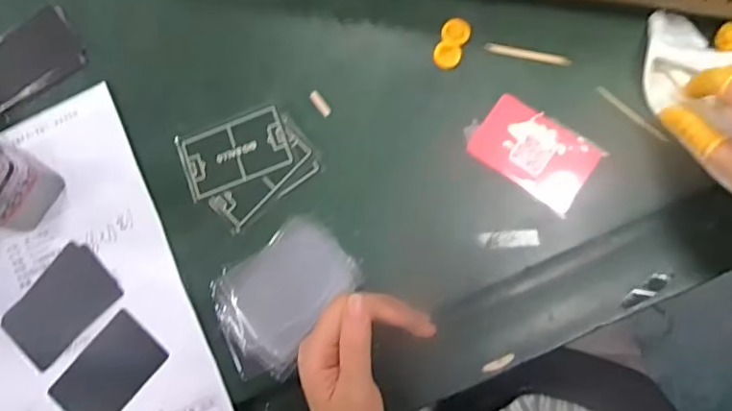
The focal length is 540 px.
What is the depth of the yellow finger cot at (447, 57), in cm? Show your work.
Edge pixels: (432, 55), (462, 55)
Actual span ≈ 2.3 cm
Apparent span = 462 - 432 = 30 px
Distance from the camera = focal length * actual span / apparent span = 540 * 2.3 / 30 = 41.4 cm
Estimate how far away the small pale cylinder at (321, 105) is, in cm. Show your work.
Edge pixels: (311, 91), (329, 116)
Actual span ≈ 2.4 cm
Apparent span = sqrt((329 - 311)^2 + (116 - 91)^2) = 31 px
Distance from the camera = focal length * actual span / apparent span = 540 * 2.4 / 31 = 41.8 cm
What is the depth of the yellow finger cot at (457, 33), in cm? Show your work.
Edge pixels: (440, 31), (471, 31)
Actual span ≈ 2.4 cm
Apparent span = 471 - 440 = 31 px
Distance from the camera = focal length * actual span / apparent span = 540 * 2.4 / 31 = 41.8 cm
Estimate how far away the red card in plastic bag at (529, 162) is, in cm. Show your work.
Edge pixels: (485, 116), (585, 183)
Actual span ≈ 9.0 cm
Apparent span = sqrt((585 - 485)^2 + (183 - 116)^2) = 120 px
Distance from the camera = focal length * actual span / apparent span = 540 * 9.0 / 120 = 40.5 cm
